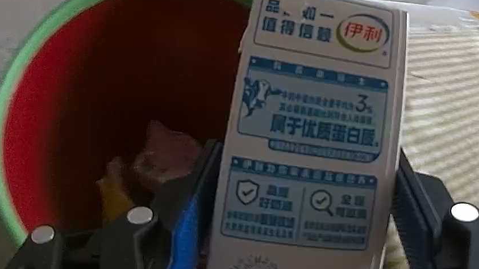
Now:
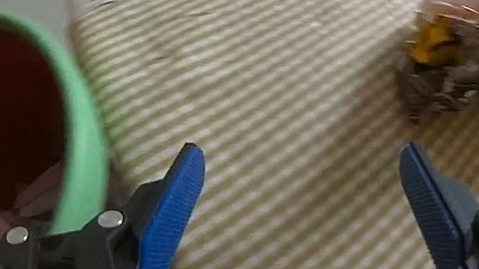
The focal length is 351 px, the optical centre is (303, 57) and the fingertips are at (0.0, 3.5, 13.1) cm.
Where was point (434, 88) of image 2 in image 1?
out of view
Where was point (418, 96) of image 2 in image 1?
out of view
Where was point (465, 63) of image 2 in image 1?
out of view
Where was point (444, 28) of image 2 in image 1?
out of view
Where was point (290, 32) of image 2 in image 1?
[473, 114]
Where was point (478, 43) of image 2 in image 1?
out of view
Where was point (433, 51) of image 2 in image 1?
out of view
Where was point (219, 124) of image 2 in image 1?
[432, 168]
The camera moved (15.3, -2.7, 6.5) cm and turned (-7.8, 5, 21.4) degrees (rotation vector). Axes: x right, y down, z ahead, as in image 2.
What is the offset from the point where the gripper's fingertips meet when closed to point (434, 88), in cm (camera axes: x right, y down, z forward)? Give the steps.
In image 1: out of view, so can't triangulate
Estimated depth: about 21.3 cm
Right of the camera: about 8.4 cm
Down from the camera: about 2.0 cm
Offset = (right, down, depth) - fingertips = (8.4, 2.0, 21.3) - (0.0, 3.5, 13.1) = (8.4, -1.5, 8.2) cm
Would the fingertips close on that exact spot? no
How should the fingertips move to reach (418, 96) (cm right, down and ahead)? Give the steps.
In image 1: out of view, so can't triangulate
Estimated depth: about 21.5 cm
Right of the camera: about 7.4 cm
Down from the camera: about 2.5 cm
Offset = (right, down, depth) - fingertips = (7.4, 2.5, 21.5) - (0.0, 3.5, 13.1) = (7.4, -1.0, 8.4) cm
Would the fingertips close on that exact spot? no
